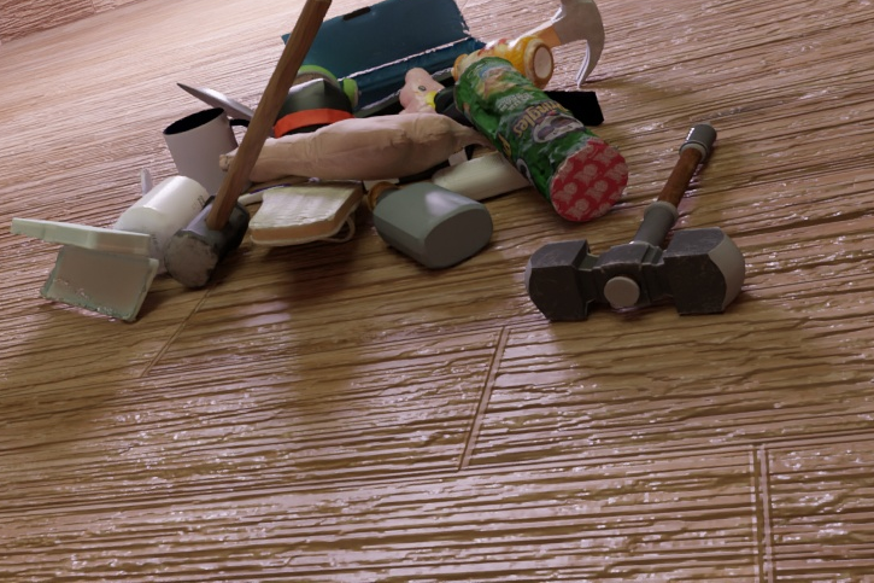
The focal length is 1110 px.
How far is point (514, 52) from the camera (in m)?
1.164
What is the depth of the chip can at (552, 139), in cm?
100.8
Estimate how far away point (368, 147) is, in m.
1.107
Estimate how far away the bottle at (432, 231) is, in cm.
100.4
